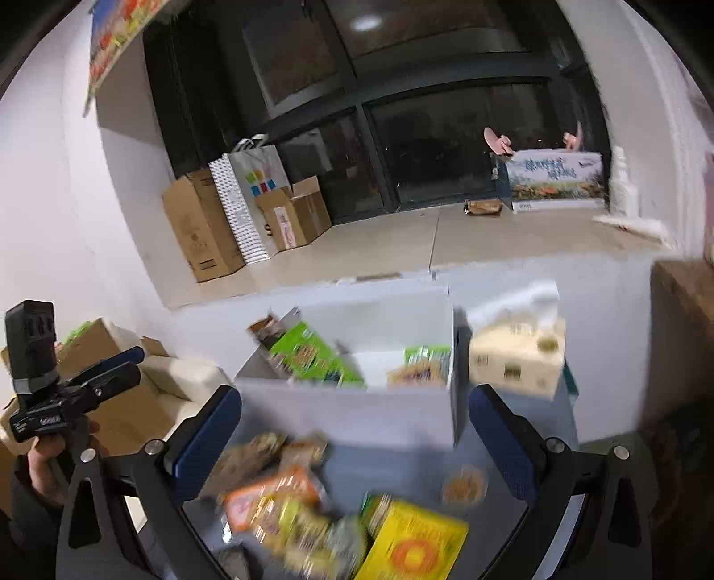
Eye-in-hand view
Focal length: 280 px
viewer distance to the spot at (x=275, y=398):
33.4 cm.
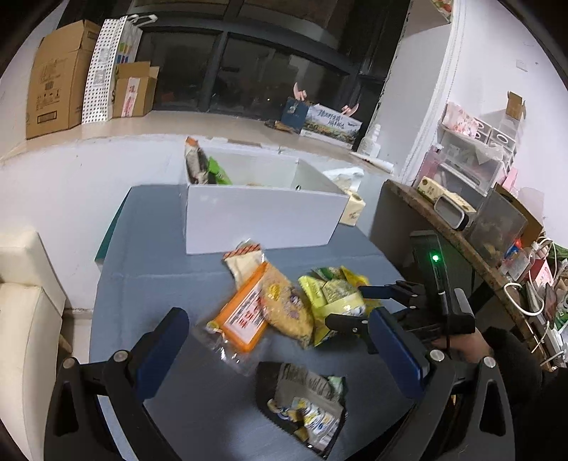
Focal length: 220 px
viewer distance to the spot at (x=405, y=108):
68.4 cm.
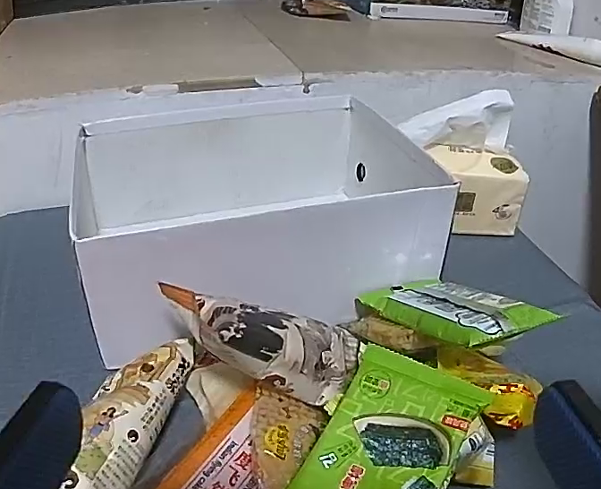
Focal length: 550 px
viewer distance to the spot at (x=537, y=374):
40.7 cm.
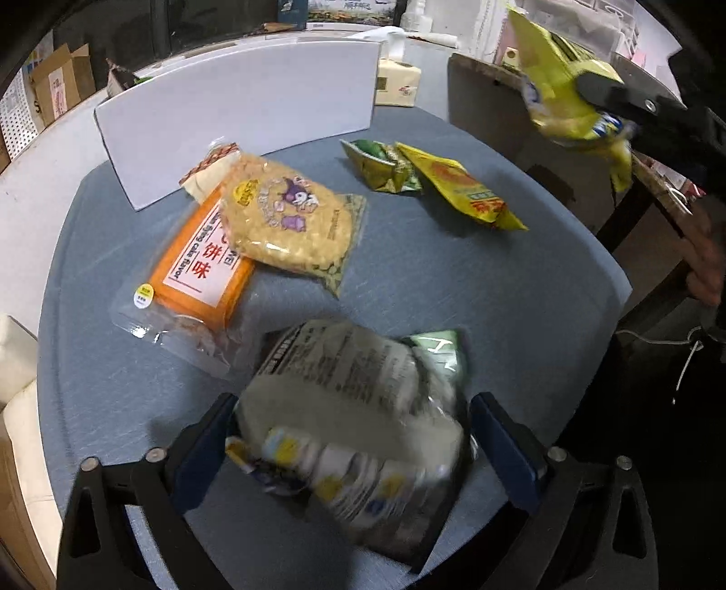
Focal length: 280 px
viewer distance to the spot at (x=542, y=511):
4.3 cm.
